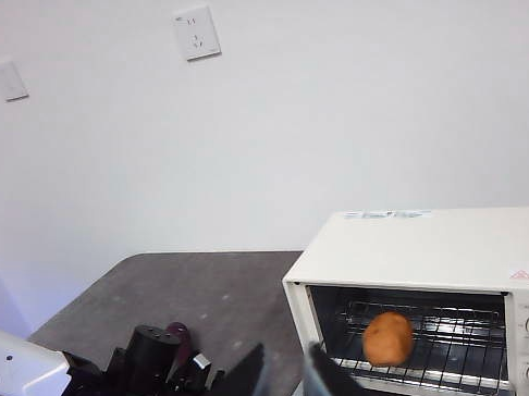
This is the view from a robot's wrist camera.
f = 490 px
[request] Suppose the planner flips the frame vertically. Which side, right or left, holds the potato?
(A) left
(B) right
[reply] B
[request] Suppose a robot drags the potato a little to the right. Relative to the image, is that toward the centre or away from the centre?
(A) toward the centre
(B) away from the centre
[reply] B
